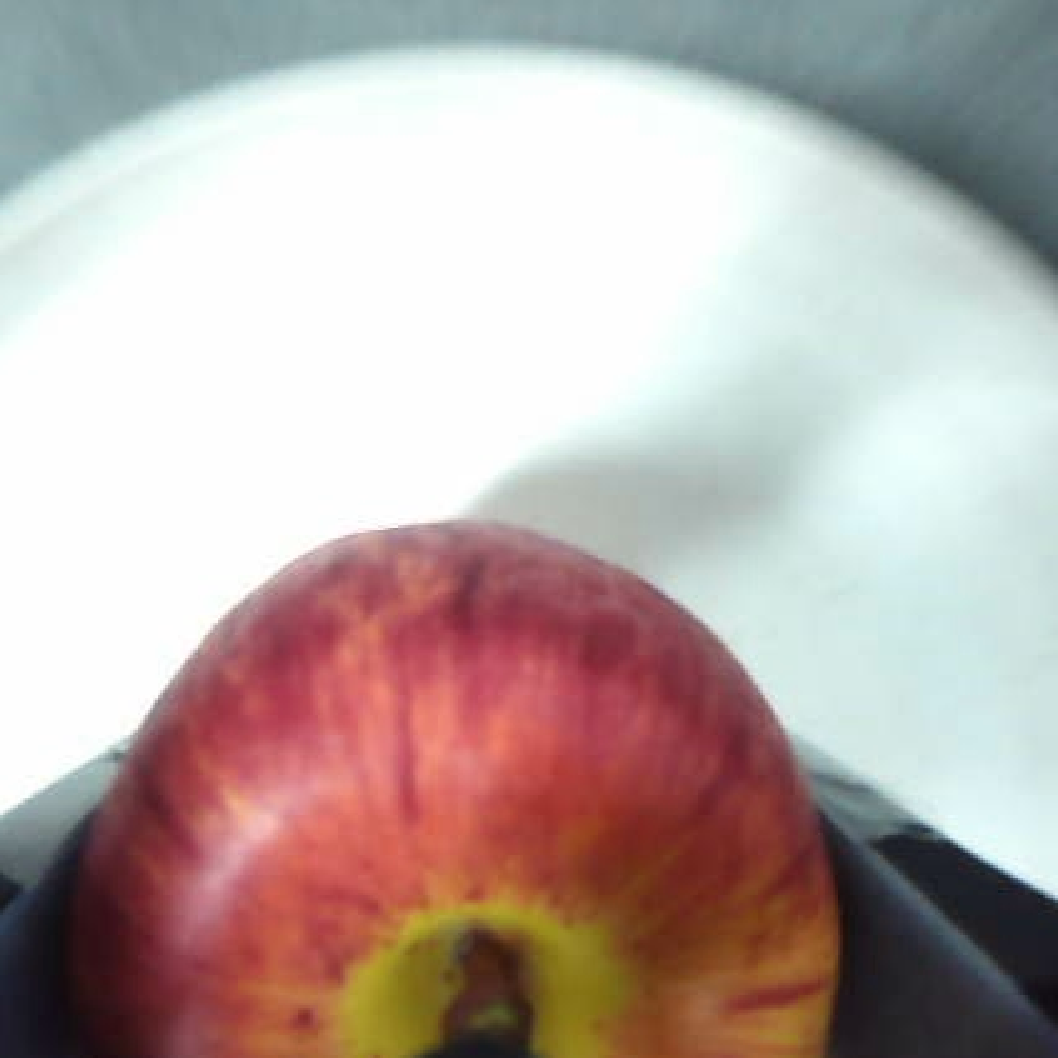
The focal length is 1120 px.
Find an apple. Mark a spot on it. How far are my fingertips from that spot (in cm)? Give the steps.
Where the fingertips would meet: pixel (456, 749), depth: about 13.4 cm
Apple: pixel (456, 786), depth: about 8.2 cm
Forward = object depth - fingertip depth = 8.2 - 13.4 = -5.2 cm
Right of the fingertips: about 0.0 cm
Down from the fingertips: about -0.7 cm
Total distance = sqrt(forward^2 + right^2 + down^2) = sqrt((-5.2)^2 + 0.0^2 + (-0.7)^2) = 5.2 cm
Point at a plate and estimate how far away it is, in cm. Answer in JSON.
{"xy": [624, 308], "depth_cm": 15.3}
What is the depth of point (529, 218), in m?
0.148
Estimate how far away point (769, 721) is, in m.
0.095
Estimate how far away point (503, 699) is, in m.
0.084
